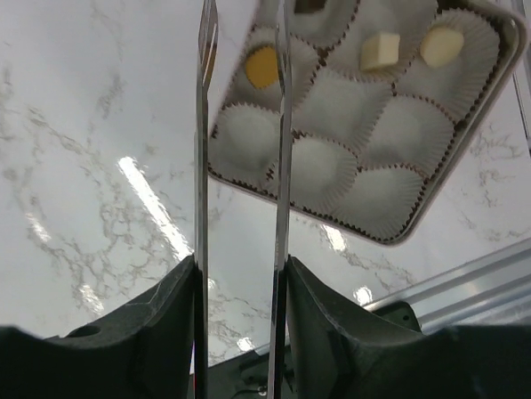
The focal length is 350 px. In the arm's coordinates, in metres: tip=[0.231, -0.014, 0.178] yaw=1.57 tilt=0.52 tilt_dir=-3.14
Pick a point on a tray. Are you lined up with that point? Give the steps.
Tray: pixel (508, 24)
Spot straight below the gripper: (241, 182)
Offset right in the image ≈ 0.187 m
Offset up in the image ≈ 0.112 m
Image right, in the arm's axes = (cos(yaw), sin(yaw)) = (cos(1.57), sin(1.57)) = (0.001, 1.000)
Image up, in the arm's axes = (-sin(yaw), cos(yaw)) = (-1.000, 0.001)
Move = offset right × image right + offset up × image up = 0.187 × (0.001, 1.000) + 0.112 × (-1.000, 0.001) = (-0.112, 0.187) m
Goal = tip + move = (0.231, -0.014) + (-0.112, 0.187) = (0.119, 0.173) m
Distance to move = √((-0.112)² + 0.187²) = 0.218 m
Lined up (within 0.02 m)? 0.218 ≥ 0.02, so no
